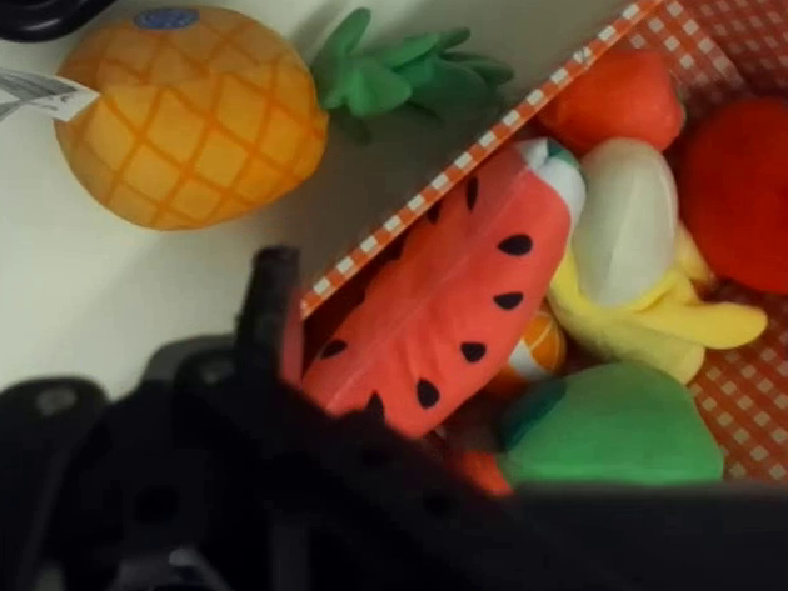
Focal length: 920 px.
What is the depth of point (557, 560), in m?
0.076
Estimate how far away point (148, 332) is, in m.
0.403
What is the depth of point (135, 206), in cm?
32.6
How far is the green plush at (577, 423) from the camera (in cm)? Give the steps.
Physical size: about 7.4 cm
Opposite edges: (497, 424), (704, 422)
Size in pixels = sqrt((704 - 497)^2 + (424 - 422)^2) = 207 px
Distance = focal length * physical size / size in pixels = 920 * 7.4 / 207 = 32.9 cm
